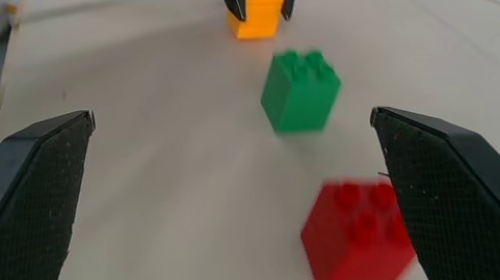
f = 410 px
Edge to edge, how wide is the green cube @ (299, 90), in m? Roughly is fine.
0.05 meters
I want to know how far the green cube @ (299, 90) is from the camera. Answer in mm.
224 millimeters
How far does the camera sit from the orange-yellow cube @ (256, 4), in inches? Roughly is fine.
12 inches
